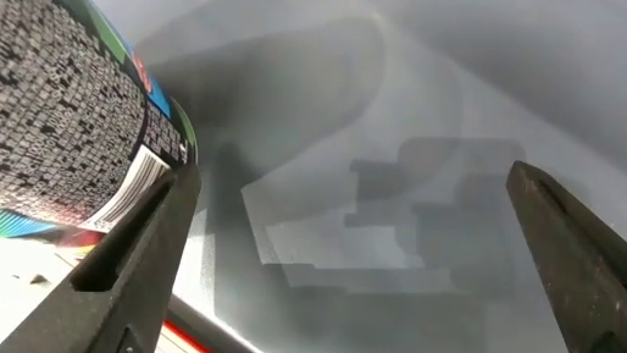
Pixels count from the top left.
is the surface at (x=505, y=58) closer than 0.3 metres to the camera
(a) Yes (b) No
(a)

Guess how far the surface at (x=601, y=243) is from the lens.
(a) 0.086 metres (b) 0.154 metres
(a)

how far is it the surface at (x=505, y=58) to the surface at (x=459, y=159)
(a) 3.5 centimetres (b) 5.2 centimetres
(b)

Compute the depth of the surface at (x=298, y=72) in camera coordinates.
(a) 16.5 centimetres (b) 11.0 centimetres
(a)

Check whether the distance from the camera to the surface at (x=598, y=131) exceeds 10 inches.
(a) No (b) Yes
(a)

